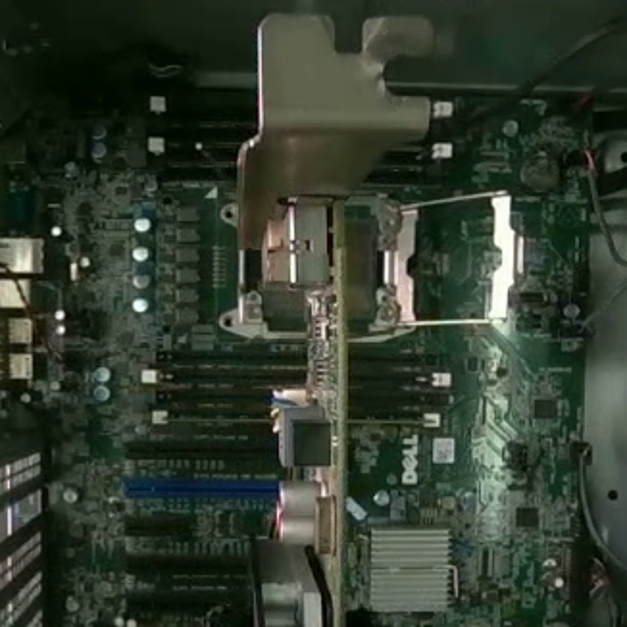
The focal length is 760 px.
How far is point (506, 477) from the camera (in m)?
0.404
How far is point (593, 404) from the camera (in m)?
0.409
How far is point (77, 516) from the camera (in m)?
0.405
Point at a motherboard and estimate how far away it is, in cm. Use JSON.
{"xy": [164, 366], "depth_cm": 39.4}
